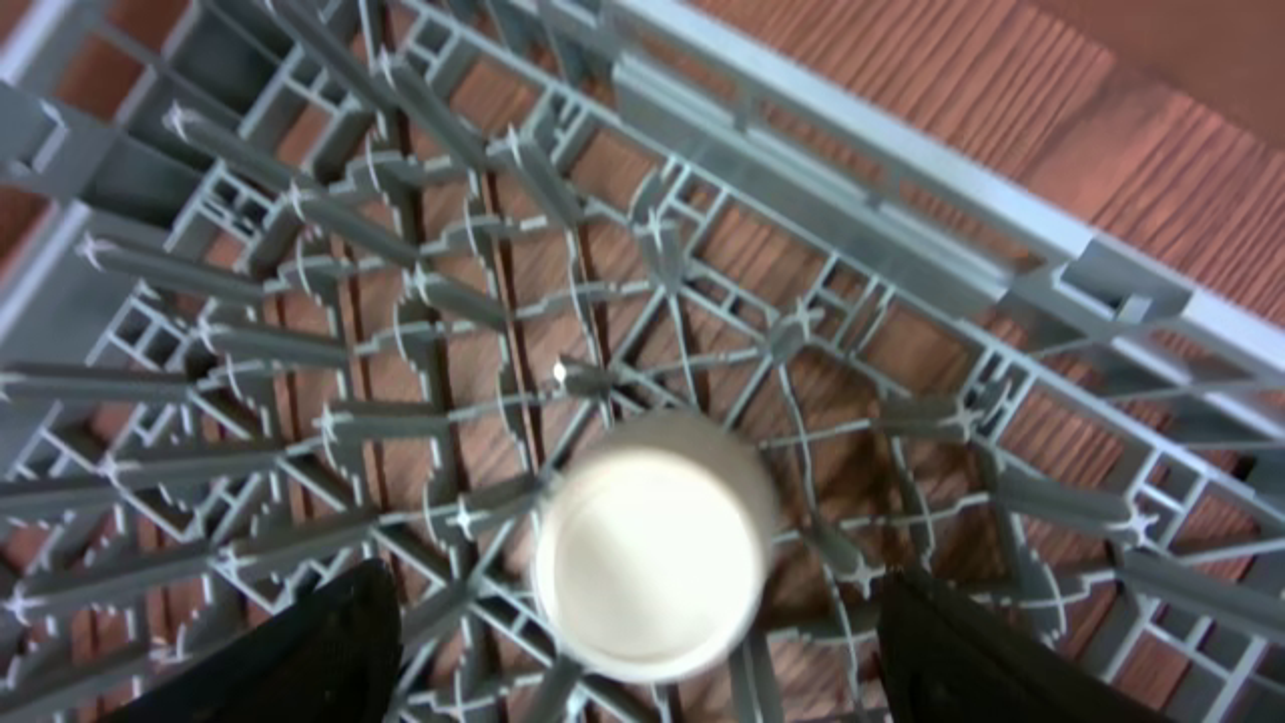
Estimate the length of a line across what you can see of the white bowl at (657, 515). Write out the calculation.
Physical span ≈ 5.6 cm
Edges: (541, 525), (768, 568)
Span in pixels = √((768 − 541)² + (568 − 525)²) = 231 px
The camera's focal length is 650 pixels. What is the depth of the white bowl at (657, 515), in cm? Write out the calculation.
Distance from the camera = focal length × physical span / span in pixels = 650 × 5.6 / 231 = 15.8 cm
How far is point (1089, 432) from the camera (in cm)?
25.7
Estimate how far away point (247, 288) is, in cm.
28.6
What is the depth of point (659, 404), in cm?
27.5
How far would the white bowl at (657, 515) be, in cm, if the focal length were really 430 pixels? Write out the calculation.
Distance from the camera = focal length × physical span / span in pixels = 430 × 5.6 / 231 = 10.4 cm
